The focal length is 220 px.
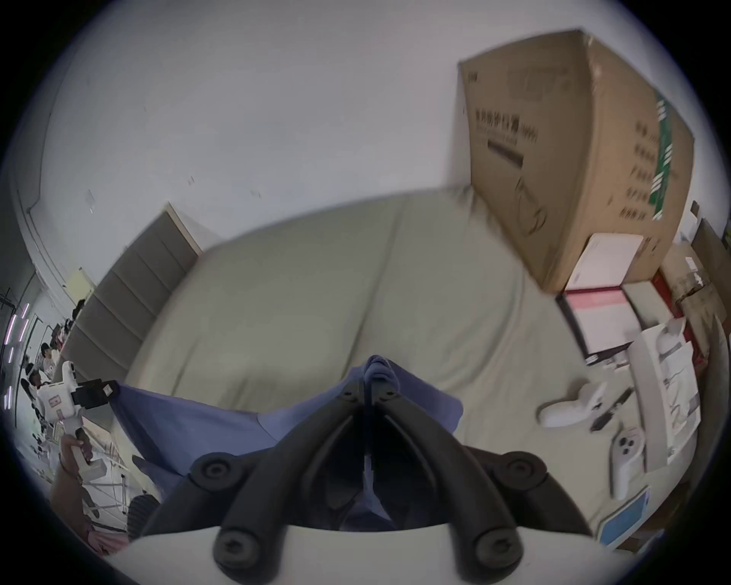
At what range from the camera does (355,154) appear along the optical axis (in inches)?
28.81

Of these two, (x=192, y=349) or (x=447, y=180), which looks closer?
(x=192, y=349)

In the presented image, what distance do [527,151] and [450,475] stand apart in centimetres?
53.1

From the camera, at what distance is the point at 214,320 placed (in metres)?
0.56

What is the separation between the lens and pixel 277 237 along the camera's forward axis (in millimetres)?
819

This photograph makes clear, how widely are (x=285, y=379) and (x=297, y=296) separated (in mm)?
221

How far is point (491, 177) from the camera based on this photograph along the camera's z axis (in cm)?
52.1

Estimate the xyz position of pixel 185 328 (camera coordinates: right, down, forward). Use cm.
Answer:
(-63.7, 12.8, 58.6)

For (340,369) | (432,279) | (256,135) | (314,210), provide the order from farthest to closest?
(314,210) → (256,135) → (432,279) → (340,369)

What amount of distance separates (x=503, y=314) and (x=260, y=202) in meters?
1.03

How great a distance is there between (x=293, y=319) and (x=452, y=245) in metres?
0.43

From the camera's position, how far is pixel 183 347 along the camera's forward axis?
52.1cm

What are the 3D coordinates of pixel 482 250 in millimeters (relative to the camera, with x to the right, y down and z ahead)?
(291, -105, 481)

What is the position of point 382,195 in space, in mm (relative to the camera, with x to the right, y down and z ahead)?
(70, -414, 855)

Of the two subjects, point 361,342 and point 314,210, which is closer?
point 361,342

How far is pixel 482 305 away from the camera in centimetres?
38.2

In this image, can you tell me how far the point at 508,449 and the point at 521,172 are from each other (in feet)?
1.76

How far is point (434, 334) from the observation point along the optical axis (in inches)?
14.54

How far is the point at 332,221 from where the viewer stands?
772 mm

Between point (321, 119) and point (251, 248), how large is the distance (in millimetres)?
599

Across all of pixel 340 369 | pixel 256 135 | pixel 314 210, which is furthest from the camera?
pixel 314 210

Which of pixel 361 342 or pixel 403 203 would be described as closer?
pixel 361 342

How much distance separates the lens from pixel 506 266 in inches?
16.91
